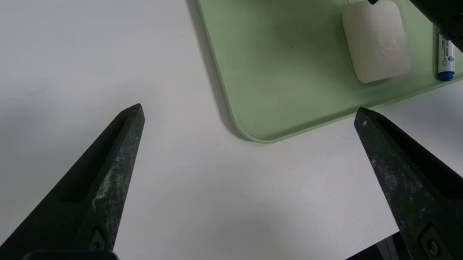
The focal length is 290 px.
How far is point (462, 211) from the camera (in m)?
0.074
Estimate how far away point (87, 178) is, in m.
0.085
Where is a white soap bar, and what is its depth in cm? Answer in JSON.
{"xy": [376, 41], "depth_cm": 29.4}
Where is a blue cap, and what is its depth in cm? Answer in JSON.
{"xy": [446, 76], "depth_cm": 34.3}
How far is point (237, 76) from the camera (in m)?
0.273
